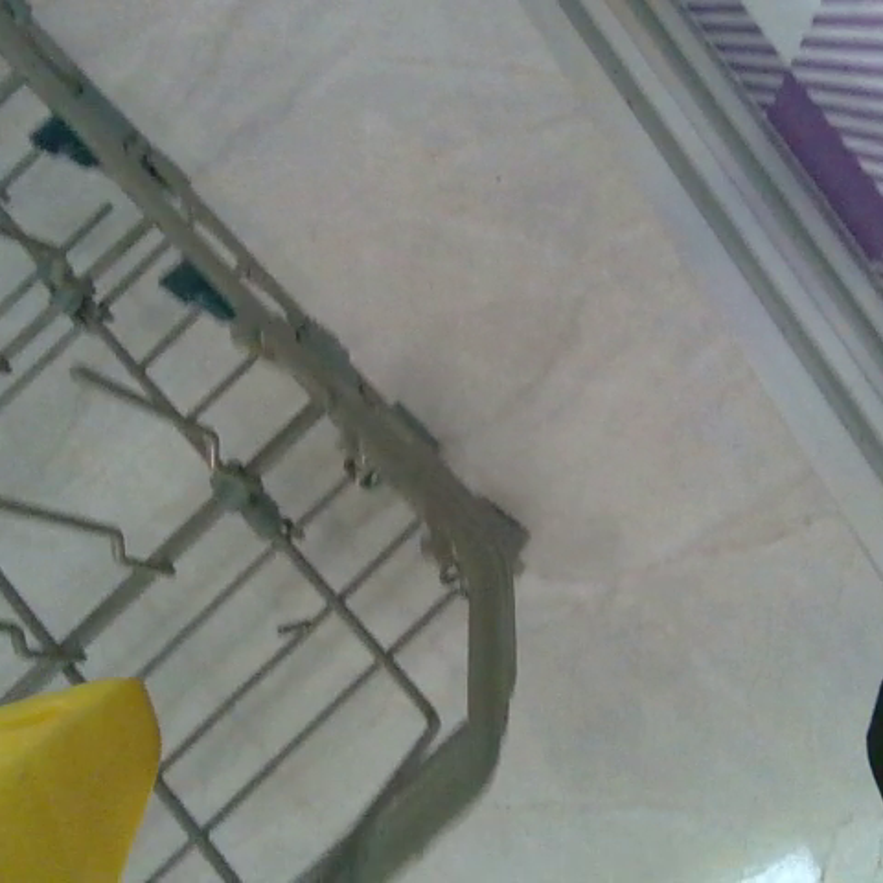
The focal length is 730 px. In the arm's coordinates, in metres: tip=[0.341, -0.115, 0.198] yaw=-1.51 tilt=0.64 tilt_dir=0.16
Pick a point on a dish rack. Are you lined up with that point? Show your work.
Dish rack: at (46, 427)
Spot straight below the gripper: (549, 622)
Error right in the image: about -0.212 m
Error up in the image: about 0.082 m
Image right, in the arm's axes = (cos(yaw), sin(yaw)) = (cos(-1.51), sin(-1.51)) = (0.061, -0.998)
Image up, in the arm's axes = (-sin(yaw), cos(yaw)) = (0.998, 0.061)
Move = error right * image right + error up * image up = -0.212 * (0.061, -0.998) + 0.082 * (0.998, 0.061) = (0.069, 0.217) m
Goal = tip + move = (0.341, -0.115) + (0.069, 0.217) = (0.410, 0.102) m
Length of the move = sqrt(0.069^2 + 0.217^2) = 0.228 m
Lined up (within 0.02 m)? 0.228 >= 0.02, so no
